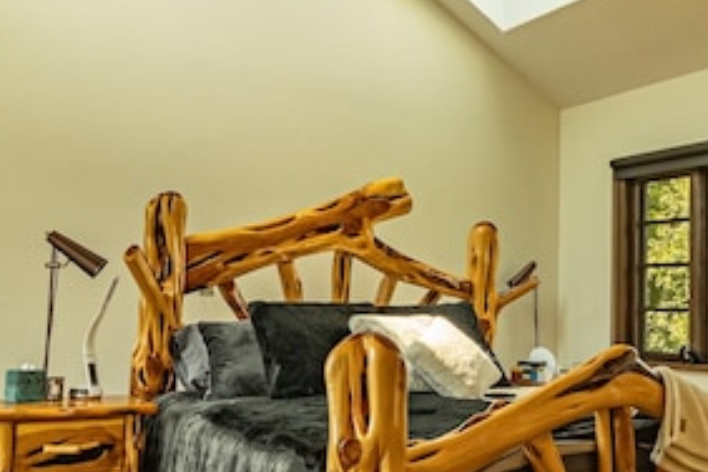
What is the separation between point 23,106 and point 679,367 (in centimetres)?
384

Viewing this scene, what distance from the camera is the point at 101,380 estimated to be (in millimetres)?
4314

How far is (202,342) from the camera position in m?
3.76

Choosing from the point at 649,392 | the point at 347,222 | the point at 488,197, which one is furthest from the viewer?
the point at 488,197

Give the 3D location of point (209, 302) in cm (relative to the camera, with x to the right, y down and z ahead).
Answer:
(-75, 36, 459)

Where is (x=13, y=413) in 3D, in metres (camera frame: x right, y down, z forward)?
(-1.18, 0.64, 3.15)

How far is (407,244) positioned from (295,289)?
0.96 meters

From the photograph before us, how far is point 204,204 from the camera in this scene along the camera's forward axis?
4.64m

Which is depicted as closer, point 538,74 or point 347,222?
point 347,222

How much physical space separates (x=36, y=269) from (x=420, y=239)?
7.07 feet

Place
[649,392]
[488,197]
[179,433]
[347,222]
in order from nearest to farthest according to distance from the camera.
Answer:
[649,392]
[179,433]
[347,222]
[488,197]

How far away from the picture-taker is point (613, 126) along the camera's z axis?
5404 mm

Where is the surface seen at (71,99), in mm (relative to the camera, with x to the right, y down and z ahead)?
(-1357, -669, 4363)

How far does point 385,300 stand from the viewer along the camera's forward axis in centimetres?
467

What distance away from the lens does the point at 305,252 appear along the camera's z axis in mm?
4261

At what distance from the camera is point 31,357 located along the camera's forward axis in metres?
4.15

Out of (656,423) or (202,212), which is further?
(202,212)

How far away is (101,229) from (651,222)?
10.8ft

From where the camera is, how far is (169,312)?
3.79m

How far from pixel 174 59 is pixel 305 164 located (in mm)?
893

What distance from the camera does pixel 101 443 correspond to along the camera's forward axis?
3300mm

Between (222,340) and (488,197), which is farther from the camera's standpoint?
(488,197)

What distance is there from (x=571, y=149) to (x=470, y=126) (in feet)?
2.71
